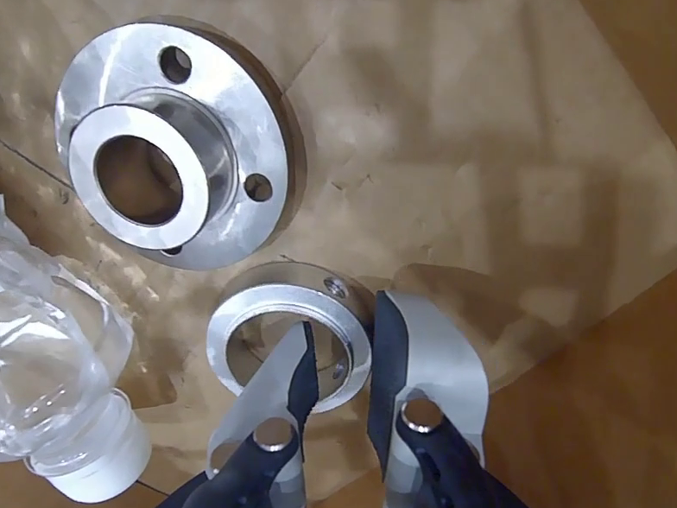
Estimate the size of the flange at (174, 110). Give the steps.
Physical size ≈ 6.2 cm
Opposite edges: (161, 261), (182, 19)
Apparent size = √((182 − 161)² + (261 − 19)²) = 243 px
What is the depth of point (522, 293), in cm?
13.5
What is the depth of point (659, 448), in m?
0.108
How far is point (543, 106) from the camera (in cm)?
10.4
